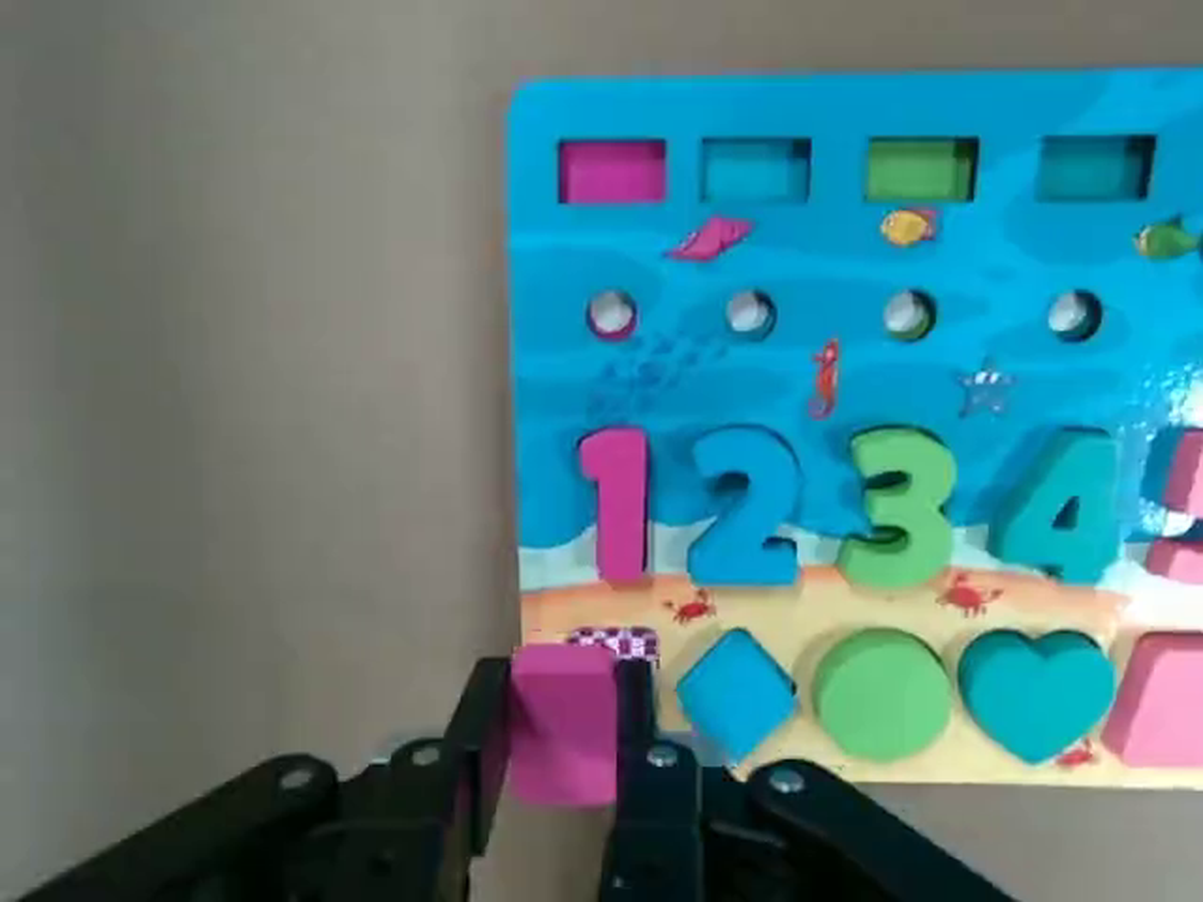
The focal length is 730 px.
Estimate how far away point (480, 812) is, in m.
0.119
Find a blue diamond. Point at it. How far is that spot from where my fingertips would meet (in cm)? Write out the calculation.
Where the fingertips would meet: pixel (566, 698), depth ~ 15.6 cm
Blue diamond: pixel (737, 690), depth ~ 18.8 cm
Ahead = object depth - fingertip depth = 18.8 - 15.6 = 3.2 cm
Right of the fingertips ~ 4.3 cm
Down from the fingertips ~ 0.9 cm
Total distance = sqrt(ahead**2 + right**2 + down**2) = sqrt(3.2**2 + 4.3**2 + 0.9**2) = 5.4 cm
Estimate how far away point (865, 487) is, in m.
0.178
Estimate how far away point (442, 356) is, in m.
0.184
